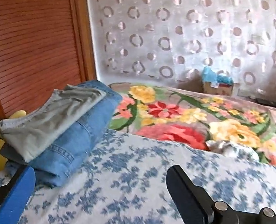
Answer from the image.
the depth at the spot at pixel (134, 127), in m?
0.961
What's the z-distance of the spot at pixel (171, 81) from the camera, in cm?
208.2
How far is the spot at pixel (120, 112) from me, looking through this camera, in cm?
107.1
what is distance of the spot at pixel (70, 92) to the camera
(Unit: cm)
42.6
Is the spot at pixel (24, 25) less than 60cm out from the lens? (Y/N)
N
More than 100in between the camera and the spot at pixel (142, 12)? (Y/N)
N
